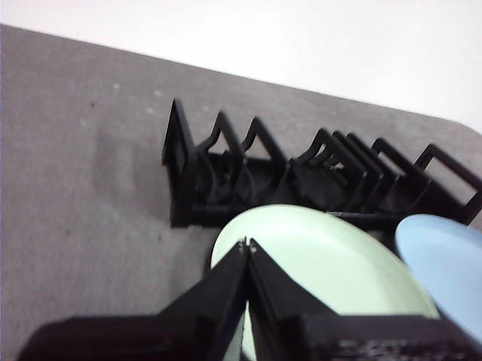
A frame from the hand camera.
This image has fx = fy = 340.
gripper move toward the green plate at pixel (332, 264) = Right: 9 centimetres, down: 13 centimetres, forward: 18 centimetres.
